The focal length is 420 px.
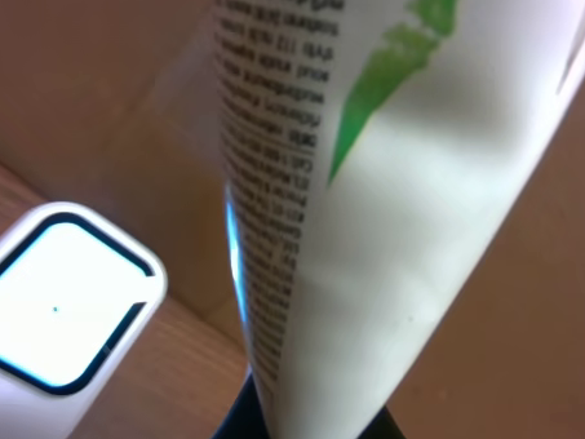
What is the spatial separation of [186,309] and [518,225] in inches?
10.95

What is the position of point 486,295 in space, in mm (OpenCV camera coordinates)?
(147, 57, 307)

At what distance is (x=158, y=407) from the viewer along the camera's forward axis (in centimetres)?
31.7

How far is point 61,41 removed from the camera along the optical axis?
278mm

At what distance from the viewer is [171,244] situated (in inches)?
14.08

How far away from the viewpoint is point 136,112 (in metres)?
0.294

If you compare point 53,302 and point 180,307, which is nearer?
point 53,302

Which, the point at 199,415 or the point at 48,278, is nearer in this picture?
the point at 48,278

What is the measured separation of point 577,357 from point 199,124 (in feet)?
1.116

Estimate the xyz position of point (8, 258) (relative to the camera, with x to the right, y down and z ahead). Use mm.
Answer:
(-150, 21, 229)

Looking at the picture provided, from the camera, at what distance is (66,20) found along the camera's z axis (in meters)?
0.269

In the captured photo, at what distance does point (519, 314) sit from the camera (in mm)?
310

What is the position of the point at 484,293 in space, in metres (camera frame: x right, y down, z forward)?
(0.145, 0.056, 0.307)

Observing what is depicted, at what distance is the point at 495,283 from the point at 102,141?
307 mm

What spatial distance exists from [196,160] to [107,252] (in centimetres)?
8.9

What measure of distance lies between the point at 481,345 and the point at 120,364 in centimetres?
28.4

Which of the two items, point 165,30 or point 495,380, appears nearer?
point 165,30

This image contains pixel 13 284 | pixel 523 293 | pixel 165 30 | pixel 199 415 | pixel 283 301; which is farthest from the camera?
pixel 199 415

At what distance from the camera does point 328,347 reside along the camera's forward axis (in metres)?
0.066

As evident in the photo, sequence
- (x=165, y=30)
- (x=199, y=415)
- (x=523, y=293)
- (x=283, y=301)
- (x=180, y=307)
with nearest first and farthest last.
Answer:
(x=283, y=301)
(x=165, y=30)
(x=523, y=293)
(x=199, y=415)
(x=180, y=307)

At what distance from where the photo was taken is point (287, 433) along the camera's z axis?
0.216 feet

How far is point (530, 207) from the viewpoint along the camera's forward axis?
0.256 metres

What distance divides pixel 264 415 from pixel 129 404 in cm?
28.5
